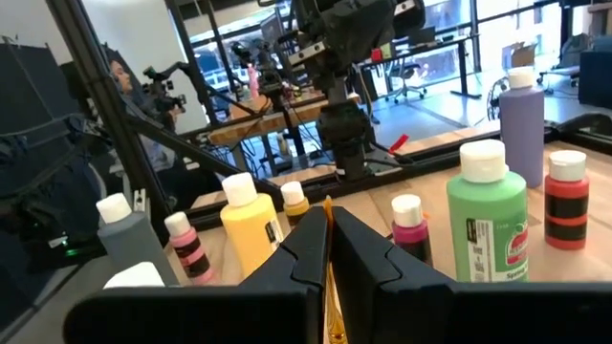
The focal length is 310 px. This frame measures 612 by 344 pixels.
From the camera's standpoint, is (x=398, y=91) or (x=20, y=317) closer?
(x=20, y=317)

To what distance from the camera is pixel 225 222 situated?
27.8cm

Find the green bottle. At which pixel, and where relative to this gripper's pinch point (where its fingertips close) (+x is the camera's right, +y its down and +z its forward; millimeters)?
(488, 227), offset (113, 22, 98)

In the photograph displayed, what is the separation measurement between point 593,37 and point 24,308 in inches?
202.44

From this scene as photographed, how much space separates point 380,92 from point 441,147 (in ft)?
13.85

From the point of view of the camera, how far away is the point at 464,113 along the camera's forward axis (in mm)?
3456

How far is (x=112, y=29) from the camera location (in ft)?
11.21

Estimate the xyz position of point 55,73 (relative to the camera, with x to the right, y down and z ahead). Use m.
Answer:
(-2.250, -0.864, 2.783)

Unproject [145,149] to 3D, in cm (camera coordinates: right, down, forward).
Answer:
(-27.0, -3.2, 52.8)

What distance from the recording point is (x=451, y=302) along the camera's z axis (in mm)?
37

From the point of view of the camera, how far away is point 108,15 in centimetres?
338.4

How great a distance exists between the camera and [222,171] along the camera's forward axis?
1.756ft

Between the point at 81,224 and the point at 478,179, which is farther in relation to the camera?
the point at 81,224

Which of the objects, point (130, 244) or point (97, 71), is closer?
point (130, 244)

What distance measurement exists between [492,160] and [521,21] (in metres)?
5.28

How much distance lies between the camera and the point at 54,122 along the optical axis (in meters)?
0.65

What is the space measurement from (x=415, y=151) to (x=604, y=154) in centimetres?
28.5

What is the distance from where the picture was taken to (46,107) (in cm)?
253.2
